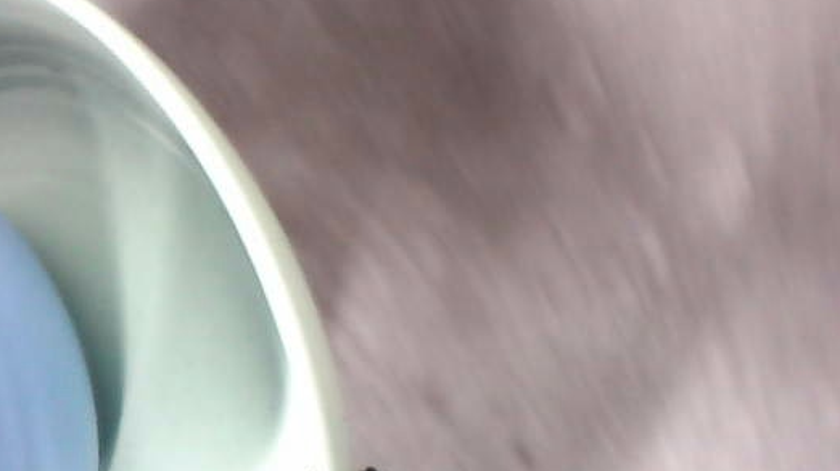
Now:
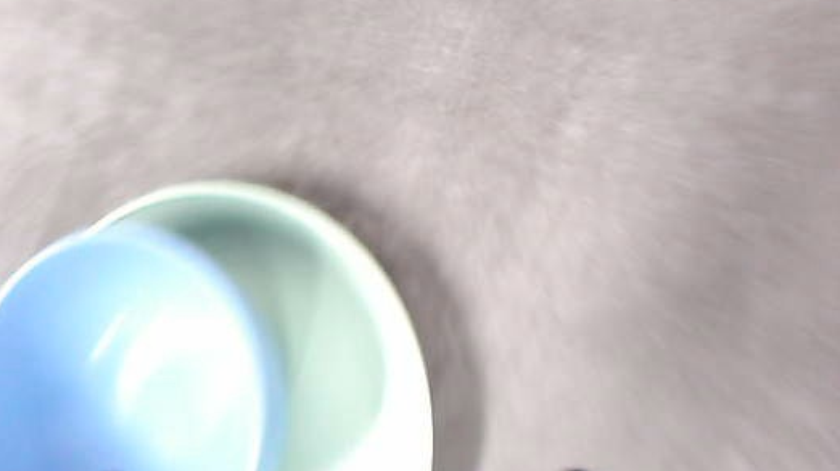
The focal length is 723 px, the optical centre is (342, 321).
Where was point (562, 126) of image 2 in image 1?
out of view
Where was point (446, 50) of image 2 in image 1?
out of view
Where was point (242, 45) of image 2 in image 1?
out of view
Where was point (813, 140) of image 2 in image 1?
out of view
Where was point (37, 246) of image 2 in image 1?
out of view
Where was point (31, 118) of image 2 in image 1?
out of view
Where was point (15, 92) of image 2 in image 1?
out of view
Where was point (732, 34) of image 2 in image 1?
out of view
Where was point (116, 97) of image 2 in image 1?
out of view
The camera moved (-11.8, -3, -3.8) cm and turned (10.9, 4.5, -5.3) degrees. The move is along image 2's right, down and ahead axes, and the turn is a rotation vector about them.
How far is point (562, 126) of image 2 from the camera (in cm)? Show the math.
Same point in image 1: out of view, so can't triangulate
Depth ≈ 25.5 cm
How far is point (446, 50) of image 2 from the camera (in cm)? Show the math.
Same point in image 1: out of view, so can't triangulate
Depth ≈ 27.4 cm
